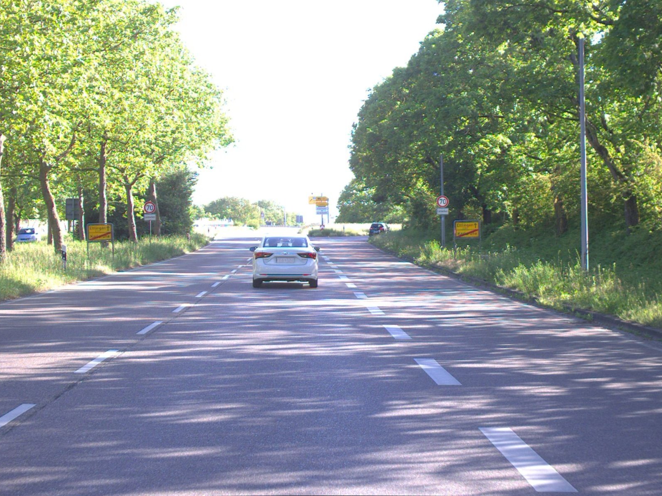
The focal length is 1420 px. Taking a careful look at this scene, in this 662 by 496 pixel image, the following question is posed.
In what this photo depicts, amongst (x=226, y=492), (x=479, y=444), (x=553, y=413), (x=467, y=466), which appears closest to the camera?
(x=226, y=492)

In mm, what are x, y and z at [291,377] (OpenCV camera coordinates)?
(-437, 1426, 15767)

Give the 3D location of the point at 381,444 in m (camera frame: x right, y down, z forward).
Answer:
(0.38, 1.48, 10.77)

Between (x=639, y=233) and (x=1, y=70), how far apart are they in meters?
18.7

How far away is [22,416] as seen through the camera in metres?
12.3

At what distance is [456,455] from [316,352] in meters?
9.11

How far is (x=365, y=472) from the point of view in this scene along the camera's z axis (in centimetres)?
950

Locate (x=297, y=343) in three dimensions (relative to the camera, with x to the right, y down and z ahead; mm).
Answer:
(-487, 1386, 20748)

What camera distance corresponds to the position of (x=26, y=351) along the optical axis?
19.0 meters

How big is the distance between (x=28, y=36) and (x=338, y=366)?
1972 cm

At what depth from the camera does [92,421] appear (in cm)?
1185

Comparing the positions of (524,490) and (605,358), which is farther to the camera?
(605,358)

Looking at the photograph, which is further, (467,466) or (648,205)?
(648,205)

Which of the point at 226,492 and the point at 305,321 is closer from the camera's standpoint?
the point at 226,492

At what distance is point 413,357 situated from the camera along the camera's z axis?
1857cm

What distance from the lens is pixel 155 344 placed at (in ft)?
67.1

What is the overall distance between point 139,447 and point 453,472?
2.44 metres

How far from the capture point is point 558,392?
47.6 feet

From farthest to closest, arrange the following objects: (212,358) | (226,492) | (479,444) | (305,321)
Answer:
(305,321)
(212,358)
(479,444)
(226,492)

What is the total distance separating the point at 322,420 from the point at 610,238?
33454 millimetres

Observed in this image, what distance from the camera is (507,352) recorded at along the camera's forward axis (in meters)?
19.4

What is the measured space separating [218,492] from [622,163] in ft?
106

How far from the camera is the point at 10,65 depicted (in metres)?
37.8
